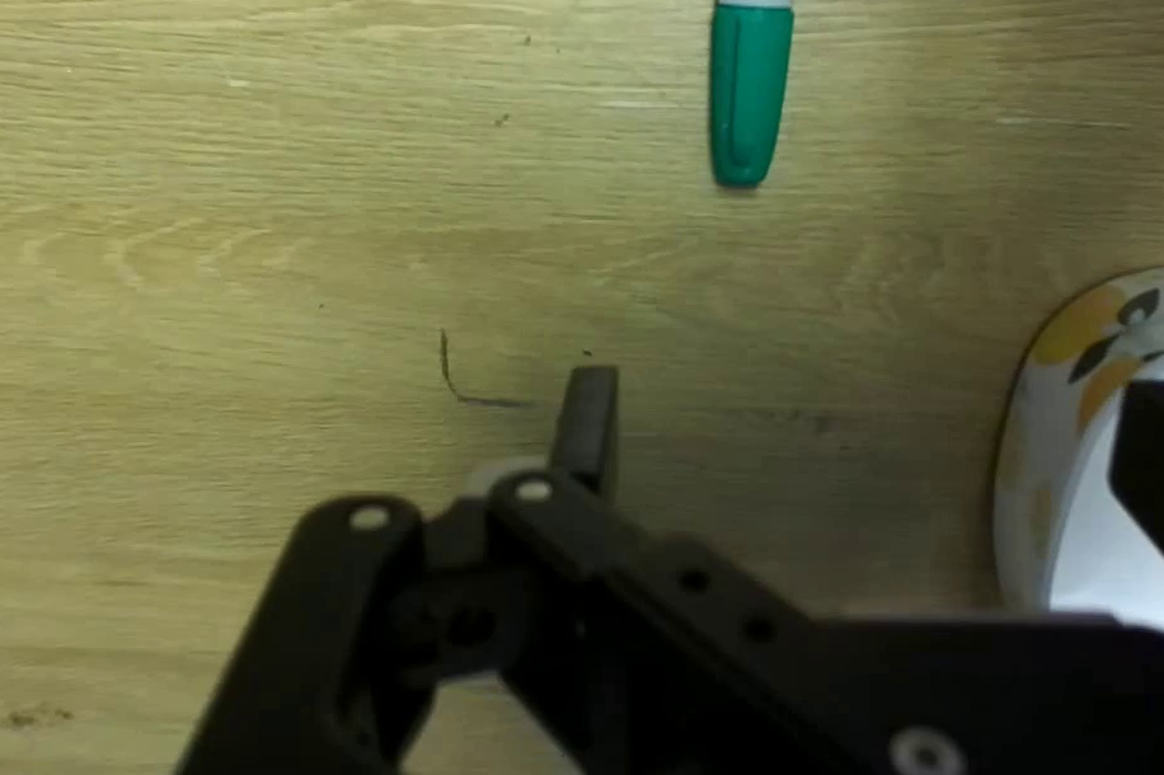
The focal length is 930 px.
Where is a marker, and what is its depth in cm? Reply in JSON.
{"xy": [752, 20], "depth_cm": 26.0}
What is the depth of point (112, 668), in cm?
36.3
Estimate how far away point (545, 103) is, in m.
0.28
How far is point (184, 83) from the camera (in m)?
0.28
